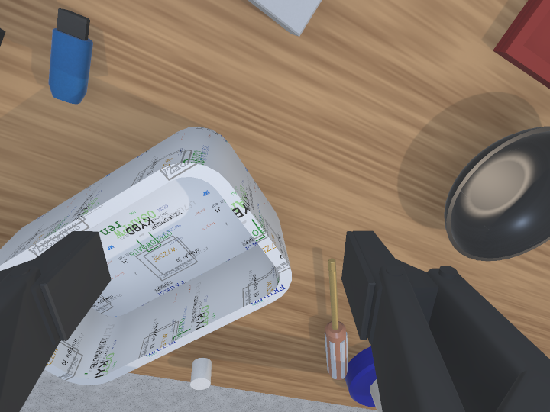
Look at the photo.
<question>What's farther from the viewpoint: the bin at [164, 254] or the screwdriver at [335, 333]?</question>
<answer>the screwdriver</answer>
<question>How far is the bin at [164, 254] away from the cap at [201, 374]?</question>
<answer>5.2 in</answer>
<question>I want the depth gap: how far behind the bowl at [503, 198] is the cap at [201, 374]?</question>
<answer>1.8 in</answer>
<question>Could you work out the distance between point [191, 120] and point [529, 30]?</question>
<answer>7.9 in</answer>
